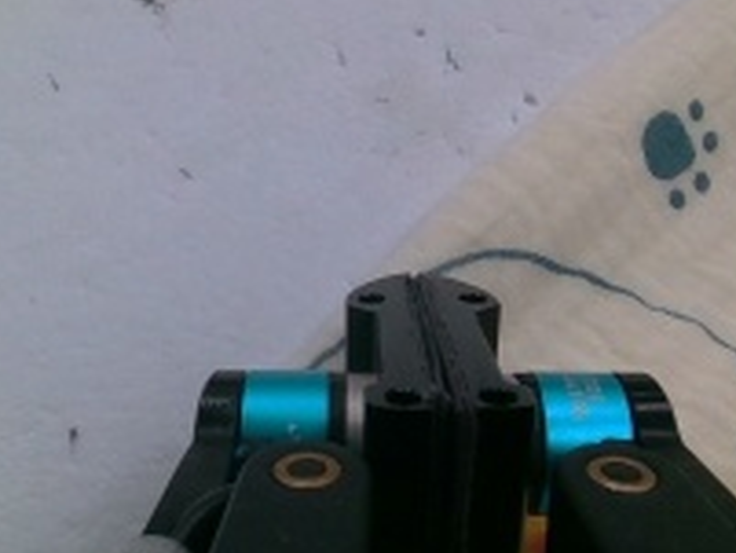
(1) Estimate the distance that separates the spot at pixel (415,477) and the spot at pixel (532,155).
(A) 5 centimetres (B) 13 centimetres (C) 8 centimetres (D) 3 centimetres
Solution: C
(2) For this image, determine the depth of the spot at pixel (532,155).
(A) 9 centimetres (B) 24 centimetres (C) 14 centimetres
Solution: C
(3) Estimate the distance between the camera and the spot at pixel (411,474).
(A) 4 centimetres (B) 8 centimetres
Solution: B
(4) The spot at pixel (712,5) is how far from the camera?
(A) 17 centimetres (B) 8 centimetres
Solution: A
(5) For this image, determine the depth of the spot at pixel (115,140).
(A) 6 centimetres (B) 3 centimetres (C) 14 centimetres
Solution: C
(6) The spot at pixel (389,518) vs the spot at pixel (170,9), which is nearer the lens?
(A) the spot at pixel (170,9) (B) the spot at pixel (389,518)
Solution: B
